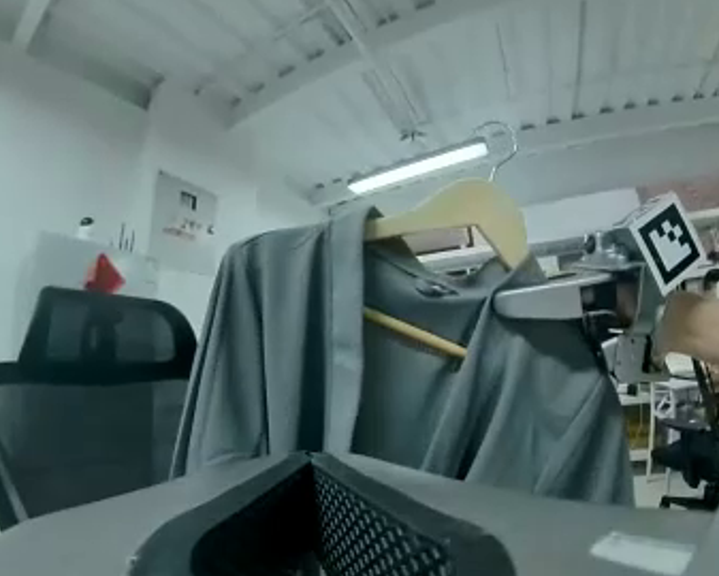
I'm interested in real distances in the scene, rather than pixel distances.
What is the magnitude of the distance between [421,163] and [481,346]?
227.6 centimetres

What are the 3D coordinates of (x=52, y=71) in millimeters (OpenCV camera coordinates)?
(-1598, -1211, 1039)

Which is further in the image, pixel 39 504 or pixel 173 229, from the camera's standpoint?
pixel 173 229

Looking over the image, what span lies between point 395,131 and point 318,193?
1.118m

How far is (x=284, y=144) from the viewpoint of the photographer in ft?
8.276

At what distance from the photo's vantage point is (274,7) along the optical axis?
131.3cm

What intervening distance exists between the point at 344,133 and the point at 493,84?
1189 mm

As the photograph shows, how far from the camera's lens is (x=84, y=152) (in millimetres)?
1244

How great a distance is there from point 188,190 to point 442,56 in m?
1.793

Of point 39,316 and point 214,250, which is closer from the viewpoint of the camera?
point 39,316

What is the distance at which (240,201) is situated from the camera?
6.809 feet

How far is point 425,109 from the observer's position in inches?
89.85

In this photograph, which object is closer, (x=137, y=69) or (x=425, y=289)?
(x=425, y=289)

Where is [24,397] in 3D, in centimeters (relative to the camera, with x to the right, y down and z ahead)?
(-48.3, 17.0, 30.3)

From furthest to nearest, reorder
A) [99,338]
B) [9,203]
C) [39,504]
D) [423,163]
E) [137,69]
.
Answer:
[423,163]
[137,69]
[9,203]
[99,338]
[39,504]

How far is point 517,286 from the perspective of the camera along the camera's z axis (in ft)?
0.959

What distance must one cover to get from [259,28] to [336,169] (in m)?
1.668

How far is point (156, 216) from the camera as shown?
1480 mm

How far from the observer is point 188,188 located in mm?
1690

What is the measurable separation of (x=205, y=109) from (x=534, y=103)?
2.445 metres

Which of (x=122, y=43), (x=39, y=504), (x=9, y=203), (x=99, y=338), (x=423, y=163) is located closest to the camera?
(x=39, y=504)

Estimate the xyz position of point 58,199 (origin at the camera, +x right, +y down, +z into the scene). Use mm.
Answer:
(-1453, -448, 1120)

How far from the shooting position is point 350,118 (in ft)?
7.623
